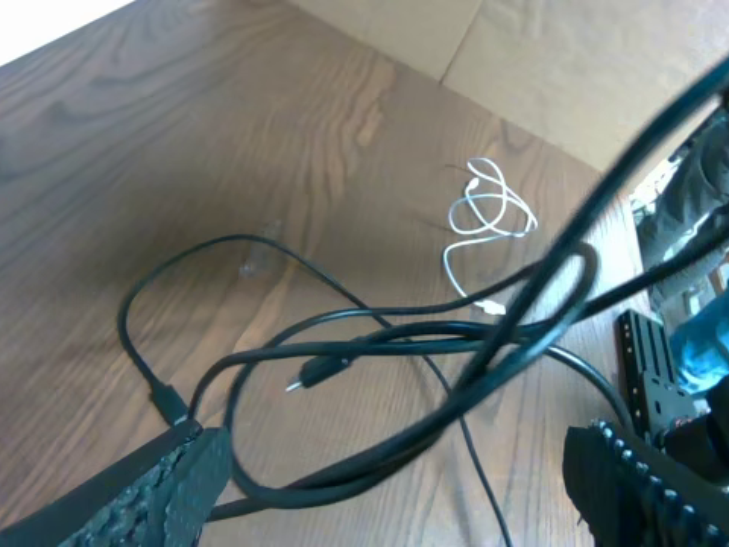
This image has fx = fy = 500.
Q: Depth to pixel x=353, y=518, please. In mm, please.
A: About 359 mm.
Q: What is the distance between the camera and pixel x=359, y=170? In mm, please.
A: 610 mm from the camera.
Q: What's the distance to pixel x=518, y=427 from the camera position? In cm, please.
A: Approximately 45.9 cm.
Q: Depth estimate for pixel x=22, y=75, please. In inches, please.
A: The depth is 20.1 in.
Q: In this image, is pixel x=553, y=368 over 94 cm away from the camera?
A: No.
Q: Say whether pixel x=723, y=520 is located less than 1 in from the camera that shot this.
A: No.
